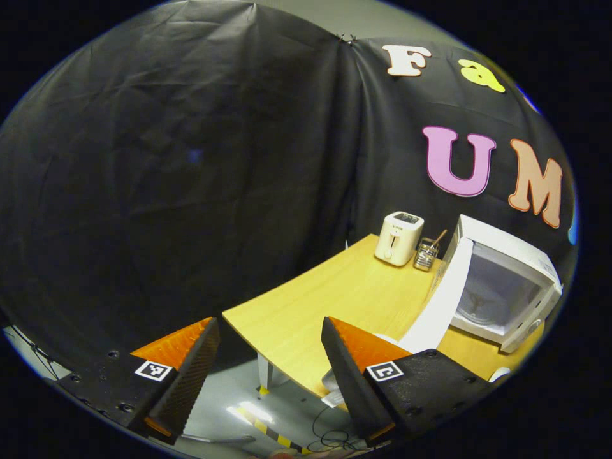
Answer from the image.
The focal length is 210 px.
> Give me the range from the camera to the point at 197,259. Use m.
The camera is 0.464 m from the point at 197,259.
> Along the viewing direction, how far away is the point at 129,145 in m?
About 0.271 m.
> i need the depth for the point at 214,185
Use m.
The camera is 0.451 m from the point at 214,185.
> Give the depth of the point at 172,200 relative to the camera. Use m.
Maybe 0.384 m.
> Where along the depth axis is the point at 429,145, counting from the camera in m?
Estimated at 0.662 m.
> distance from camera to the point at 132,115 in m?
0.250 m.
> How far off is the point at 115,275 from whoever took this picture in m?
The point at 115,275 sits about 0.307 m away.
